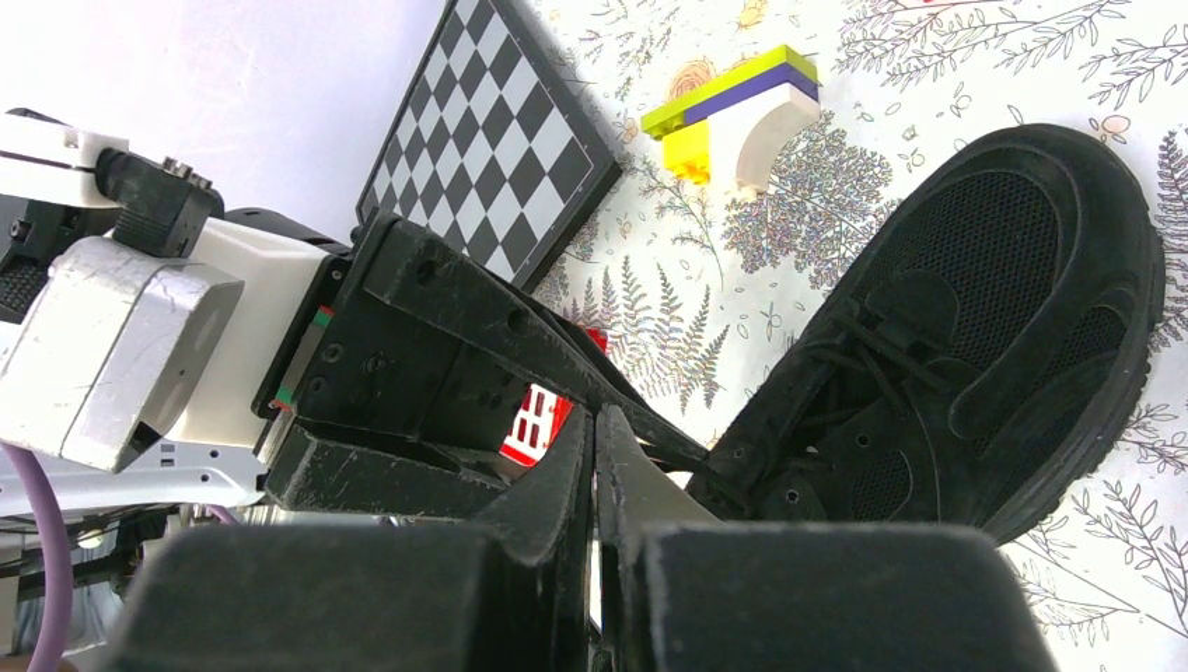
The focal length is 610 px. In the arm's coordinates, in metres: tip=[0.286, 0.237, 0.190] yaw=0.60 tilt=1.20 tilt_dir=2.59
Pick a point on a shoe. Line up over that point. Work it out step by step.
Shoe: pixel (942, 405)
Where the gripper would land: (794, 419)
Error right in the image ≈ 0.042 m
Error up in the image ≈ 0.004 m
Image right, in the arm's axes = (cos(yaw), sin(yaw)) = (cos(0.60), sin(0.60)) = (0.825, 0.565)
Image up, in the arm's axes = (-sin(yaw), cos(yaw)) = (-0.565, 0.825)
Move = error right × image right + error up × image up = 0.042 × (0.825, 0.565) + 0.004 × (-0.565, 0.825) = (0.032, 0.027) m
Target = tip + move = (0.286, 0.237) + (0.032, 0.027) = (0.318, 0.264) m
Length of the move = √(0.032² + 0.027²) = 0.042 m
Lined up to begin with (within 0.02 m)? 0.042 ≥ 0.02, so no
